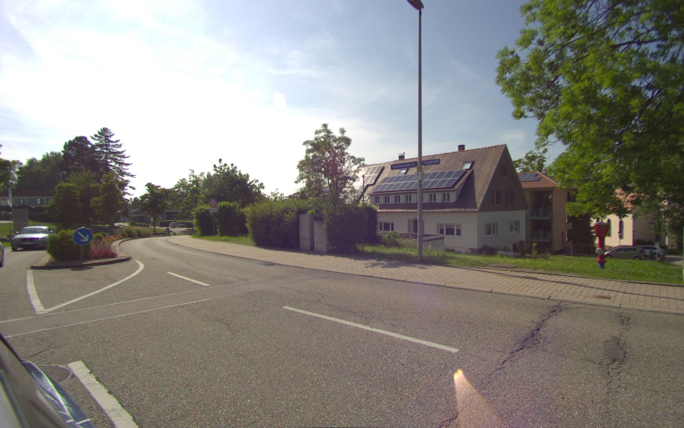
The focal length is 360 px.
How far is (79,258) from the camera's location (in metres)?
12.6

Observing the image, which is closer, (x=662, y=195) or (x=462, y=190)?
(x=662, y=195)

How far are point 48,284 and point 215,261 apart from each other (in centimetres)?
508

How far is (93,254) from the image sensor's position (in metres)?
13.4

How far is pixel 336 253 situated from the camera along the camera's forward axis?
44.0 feet

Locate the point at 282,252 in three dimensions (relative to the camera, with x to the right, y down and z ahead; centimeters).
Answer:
(-224, 159, 1473)

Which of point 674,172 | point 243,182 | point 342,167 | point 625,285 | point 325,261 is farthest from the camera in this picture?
point 243,182

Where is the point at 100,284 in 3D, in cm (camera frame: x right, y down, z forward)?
(-557, 165, 839)

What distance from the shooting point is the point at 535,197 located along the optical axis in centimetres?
5448

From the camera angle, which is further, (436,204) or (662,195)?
(436,204)

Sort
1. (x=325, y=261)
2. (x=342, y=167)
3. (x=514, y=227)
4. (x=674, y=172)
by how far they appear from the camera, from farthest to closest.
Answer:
(x=514, y=227) → (x=342, y=167) → (x=325, y=261) → (x=674, y=172)

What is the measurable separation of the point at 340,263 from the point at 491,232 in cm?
2801

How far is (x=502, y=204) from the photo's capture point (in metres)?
35.7

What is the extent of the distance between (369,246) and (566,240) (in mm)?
50102

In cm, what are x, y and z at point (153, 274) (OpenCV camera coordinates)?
(-513, 167, 993)

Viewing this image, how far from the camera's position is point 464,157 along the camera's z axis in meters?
38.2

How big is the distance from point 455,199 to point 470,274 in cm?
2769

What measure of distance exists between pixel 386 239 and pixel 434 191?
1805 centimetres

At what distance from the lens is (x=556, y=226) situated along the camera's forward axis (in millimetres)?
50224

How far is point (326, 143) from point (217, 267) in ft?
22.4

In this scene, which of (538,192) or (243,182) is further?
(538,192)

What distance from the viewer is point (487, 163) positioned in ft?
116

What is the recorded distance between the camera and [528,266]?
31.7 feet
